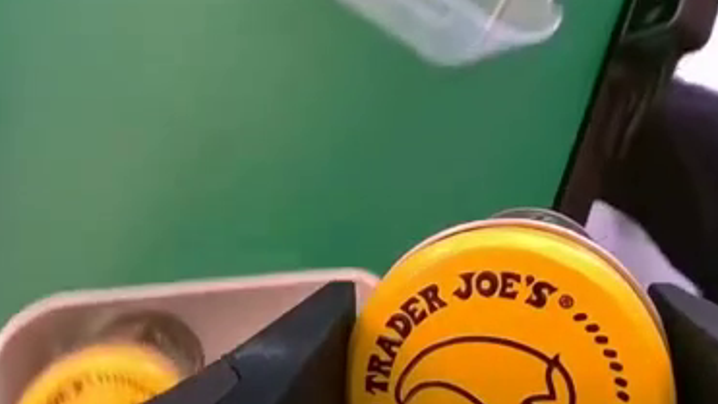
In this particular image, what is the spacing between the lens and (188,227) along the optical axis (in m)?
0.30

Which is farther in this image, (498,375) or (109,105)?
(109,105)

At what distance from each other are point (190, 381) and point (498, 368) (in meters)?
0.04

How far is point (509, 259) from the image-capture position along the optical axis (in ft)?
0.26

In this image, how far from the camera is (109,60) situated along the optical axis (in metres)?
0.29

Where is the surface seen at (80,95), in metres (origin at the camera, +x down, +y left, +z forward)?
(-0.047, 0.122, 0.290)

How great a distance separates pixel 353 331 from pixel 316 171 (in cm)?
22.7

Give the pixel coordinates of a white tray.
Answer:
(16, 341)

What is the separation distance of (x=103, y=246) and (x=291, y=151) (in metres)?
0.09

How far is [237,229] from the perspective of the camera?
304 mm

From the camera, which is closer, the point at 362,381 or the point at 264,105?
the point at 362,381

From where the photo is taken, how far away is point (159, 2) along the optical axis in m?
0.30

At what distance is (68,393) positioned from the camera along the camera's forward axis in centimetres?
18.2

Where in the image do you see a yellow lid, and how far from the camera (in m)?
(509, 375), 0.080 m

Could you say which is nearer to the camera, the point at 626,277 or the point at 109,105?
the point at 626,277

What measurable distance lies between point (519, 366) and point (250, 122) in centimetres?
24.6

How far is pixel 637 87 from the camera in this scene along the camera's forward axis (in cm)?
34.6

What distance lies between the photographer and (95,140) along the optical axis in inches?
11.44

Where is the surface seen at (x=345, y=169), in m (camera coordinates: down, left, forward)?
(-0.016, 0.006, 0.317)
